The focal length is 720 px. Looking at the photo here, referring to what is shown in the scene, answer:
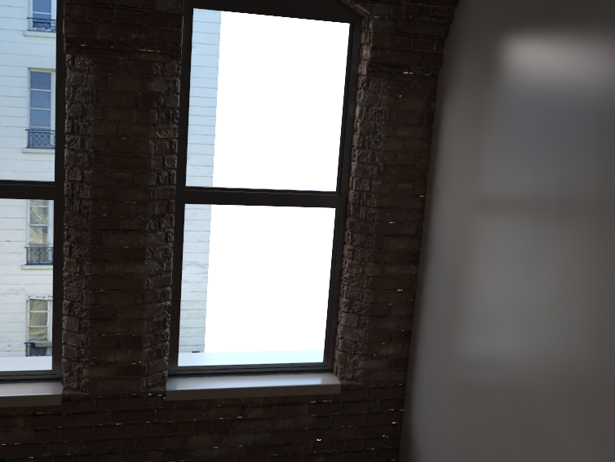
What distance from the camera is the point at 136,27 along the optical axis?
3.40m

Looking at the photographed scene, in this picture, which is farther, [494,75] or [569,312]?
[494,75]

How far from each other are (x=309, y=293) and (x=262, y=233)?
453mm

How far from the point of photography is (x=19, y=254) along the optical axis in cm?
376

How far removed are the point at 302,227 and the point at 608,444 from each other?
2.10 metres

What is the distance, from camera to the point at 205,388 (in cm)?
395

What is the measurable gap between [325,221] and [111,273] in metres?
1.16

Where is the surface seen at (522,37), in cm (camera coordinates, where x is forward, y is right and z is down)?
(288, 88, -79)

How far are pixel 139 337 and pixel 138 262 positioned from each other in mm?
399

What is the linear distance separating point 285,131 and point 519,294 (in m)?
1.61

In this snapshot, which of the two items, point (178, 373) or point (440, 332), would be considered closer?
point (440, 332)

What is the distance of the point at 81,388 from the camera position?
12.6 ft

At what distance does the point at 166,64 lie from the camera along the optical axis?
3538mm

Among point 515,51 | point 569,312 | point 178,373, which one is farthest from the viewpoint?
point 178,373

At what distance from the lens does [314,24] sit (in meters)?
3.78

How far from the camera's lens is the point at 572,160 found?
2515mm

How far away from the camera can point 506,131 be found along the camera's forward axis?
9.89 feet

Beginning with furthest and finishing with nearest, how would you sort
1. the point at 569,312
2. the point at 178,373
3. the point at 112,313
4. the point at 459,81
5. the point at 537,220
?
the point at 178,373
the point at 112,313
the point at 459,81
the point at 537,220
the point at 569,312

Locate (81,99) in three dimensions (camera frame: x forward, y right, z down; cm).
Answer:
(350, -108, -63)

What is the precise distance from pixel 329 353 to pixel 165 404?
946 mm

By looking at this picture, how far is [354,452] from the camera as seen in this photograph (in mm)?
4235

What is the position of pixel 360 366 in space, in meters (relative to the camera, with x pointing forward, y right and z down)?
(4.12, 0.30, 0.76)

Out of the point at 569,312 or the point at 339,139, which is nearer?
the point at 569,312
